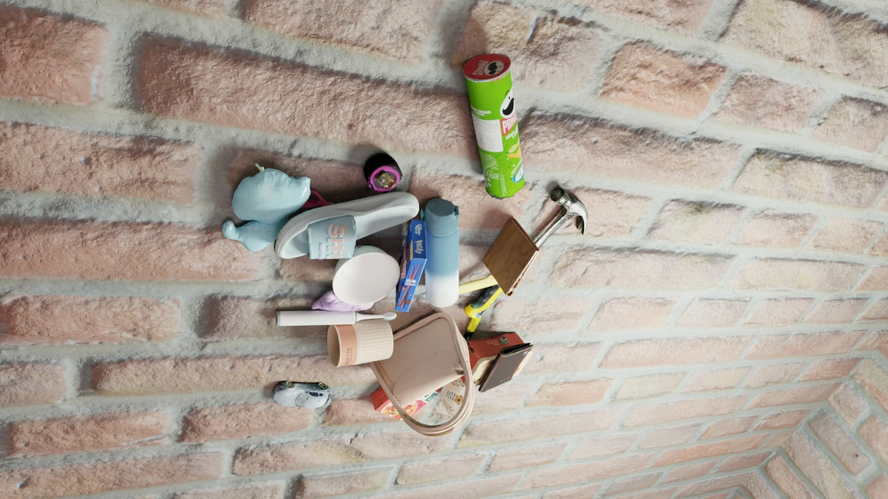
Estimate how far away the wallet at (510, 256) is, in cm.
118.9
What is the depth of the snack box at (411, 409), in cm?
140.6
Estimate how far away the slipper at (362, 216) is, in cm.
100.6
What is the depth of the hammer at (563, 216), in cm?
126.3
